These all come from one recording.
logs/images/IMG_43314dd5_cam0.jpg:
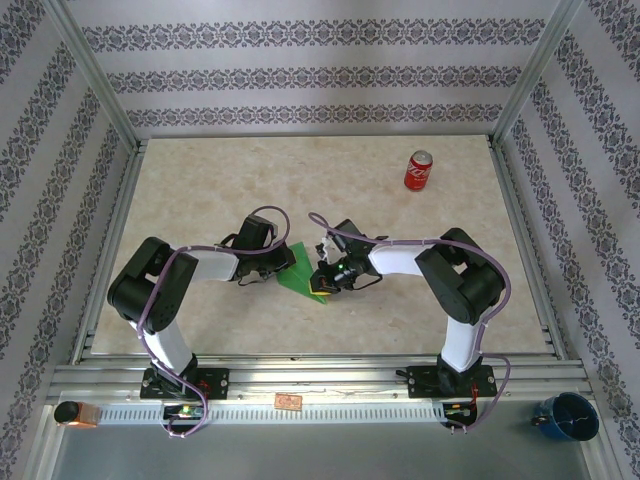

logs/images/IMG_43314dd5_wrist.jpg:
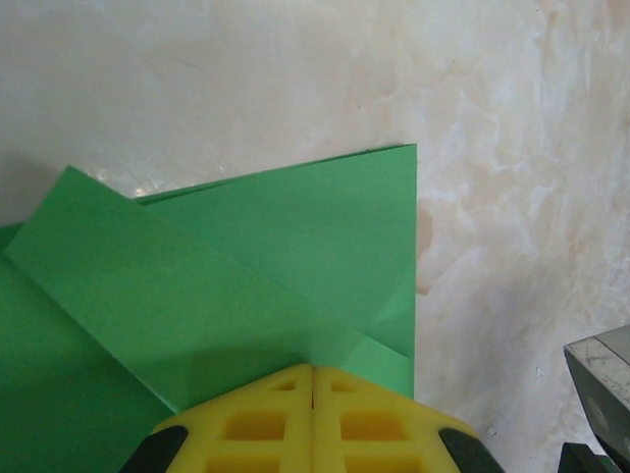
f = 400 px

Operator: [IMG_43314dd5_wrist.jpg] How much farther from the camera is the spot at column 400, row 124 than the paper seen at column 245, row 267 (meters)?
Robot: about 0.024 m
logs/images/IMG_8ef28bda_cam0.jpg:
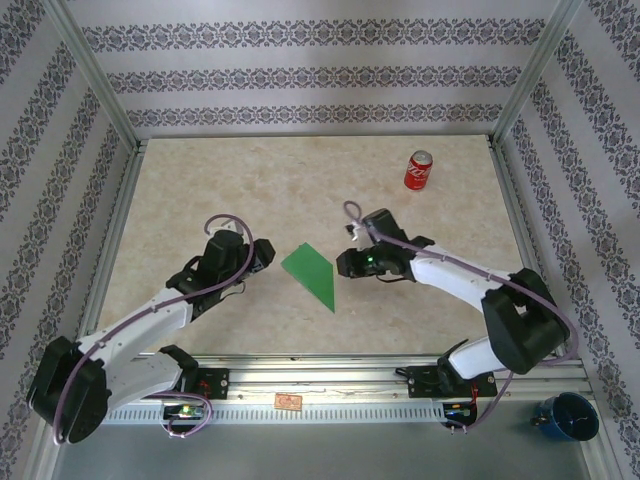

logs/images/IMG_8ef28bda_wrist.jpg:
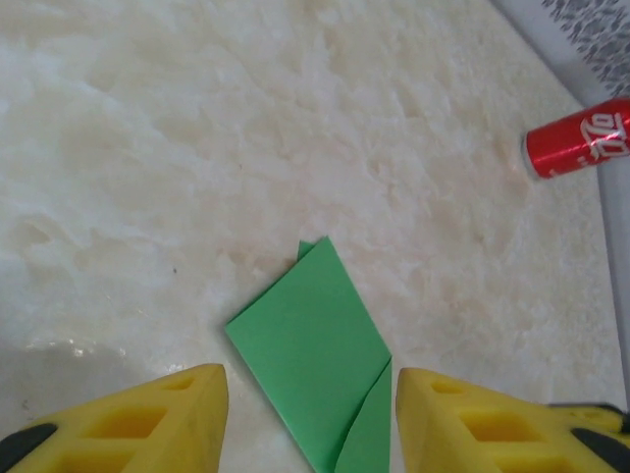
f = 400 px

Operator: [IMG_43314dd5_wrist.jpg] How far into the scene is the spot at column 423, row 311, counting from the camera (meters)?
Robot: about 0.124 m
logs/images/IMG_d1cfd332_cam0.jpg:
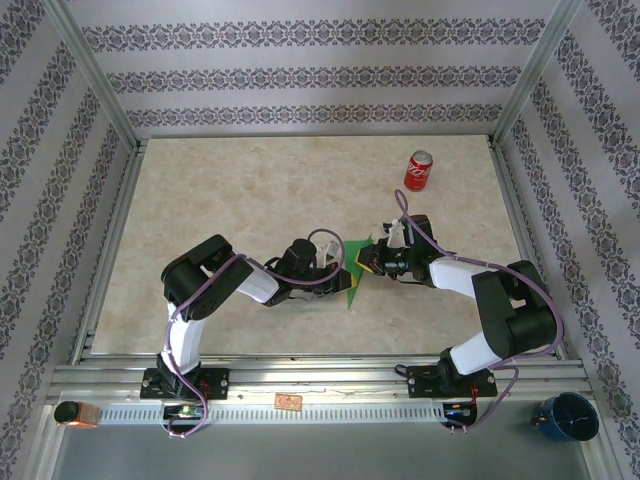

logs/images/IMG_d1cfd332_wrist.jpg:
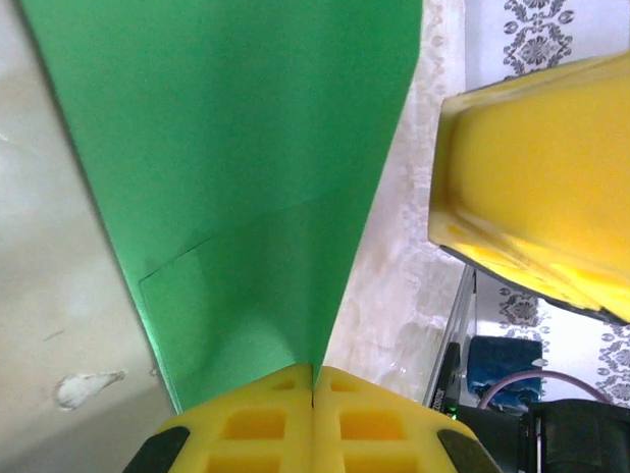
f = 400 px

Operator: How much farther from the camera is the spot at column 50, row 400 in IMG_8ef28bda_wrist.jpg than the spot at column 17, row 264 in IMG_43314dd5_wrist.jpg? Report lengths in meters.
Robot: 0.106 m
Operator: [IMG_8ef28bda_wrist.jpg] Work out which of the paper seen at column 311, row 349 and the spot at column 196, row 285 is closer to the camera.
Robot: the spot at column 196, row 285
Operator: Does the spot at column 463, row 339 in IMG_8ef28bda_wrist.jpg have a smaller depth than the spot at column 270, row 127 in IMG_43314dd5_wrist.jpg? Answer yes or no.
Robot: no
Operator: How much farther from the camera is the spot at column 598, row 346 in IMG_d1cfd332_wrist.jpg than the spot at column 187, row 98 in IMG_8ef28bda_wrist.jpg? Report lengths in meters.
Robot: 0.348 m
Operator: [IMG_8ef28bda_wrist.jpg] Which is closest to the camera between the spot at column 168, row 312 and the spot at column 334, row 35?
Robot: the spot at column 168, row 312
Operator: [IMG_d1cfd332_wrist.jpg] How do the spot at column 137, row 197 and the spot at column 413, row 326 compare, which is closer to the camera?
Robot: the spot at column 137, row 197
